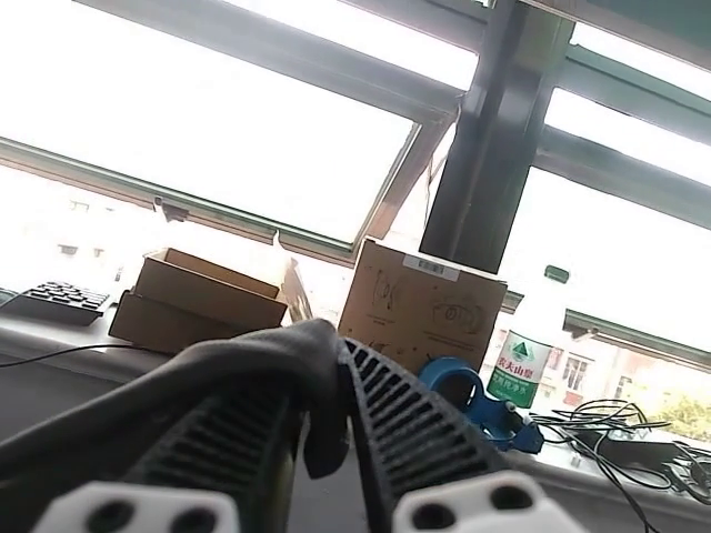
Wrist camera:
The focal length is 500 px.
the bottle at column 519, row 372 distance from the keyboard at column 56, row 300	20.7 inches.
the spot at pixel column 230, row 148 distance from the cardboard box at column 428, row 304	20.7 inches.
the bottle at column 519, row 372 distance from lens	21.7 inches.
